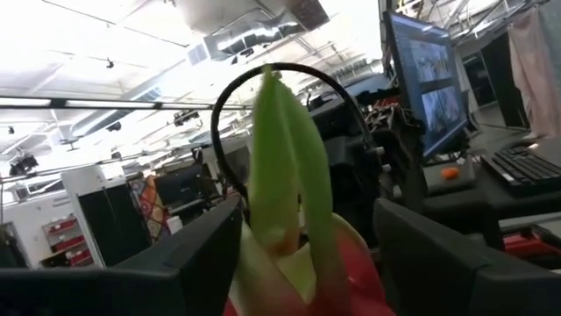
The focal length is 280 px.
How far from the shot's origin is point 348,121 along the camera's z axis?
0.267 metres

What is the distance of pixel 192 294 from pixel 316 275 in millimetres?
61

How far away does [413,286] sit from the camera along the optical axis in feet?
0.267

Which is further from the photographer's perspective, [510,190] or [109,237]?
[109,237]

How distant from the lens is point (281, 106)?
0.338 ft

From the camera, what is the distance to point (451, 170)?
2.748 feet

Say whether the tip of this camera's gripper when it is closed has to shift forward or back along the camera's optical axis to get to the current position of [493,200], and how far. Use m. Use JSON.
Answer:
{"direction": "forward", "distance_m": 0.669}

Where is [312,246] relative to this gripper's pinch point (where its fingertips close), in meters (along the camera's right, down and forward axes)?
(0.002, 0.015, 0.002)

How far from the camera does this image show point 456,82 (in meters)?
1.133

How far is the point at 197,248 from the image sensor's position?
0.067m

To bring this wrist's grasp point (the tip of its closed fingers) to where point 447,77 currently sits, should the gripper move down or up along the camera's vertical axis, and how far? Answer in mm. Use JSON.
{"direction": "up", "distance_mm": 327}

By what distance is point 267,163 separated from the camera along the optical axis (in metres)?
0.108

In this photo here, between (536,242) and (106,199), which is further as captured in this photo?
(106,199)

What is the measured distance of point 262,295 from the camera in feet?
0.346

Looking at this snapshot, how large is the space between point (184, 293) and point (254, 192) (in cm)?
5.4

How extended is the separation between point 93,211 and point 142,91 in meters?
2.015

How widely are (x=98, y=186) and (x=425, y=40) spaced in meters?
5.017

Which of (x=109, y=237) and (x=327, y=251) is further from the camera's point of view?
(x=109, y=237)

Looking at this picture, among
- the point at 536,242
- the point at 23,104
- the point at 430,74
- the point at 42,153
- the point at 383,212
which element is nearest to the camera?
the point at 383,212

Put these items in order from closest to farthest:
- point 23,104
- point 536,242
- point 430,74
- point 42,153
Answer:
point 430,74
point 536,242
point 23,104
point 42,153

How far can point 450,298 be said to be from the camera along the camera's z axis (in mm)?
66

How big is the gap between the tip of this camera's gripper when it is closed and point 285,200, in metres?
0.010

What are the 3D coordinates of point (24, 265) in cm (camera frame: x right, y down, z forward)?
(-218.1, 88.3, 237.0)

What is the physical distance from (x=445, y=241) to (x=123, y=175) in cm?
532.5

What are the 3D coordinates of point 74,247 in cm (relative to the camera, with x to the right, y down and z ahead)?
(-329.5, 137.6, 443.0)

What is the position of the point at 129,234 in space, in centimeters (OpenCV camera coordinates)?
(-245.5, 118.4, 450.6)

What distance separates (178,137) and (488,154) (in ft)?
15.491
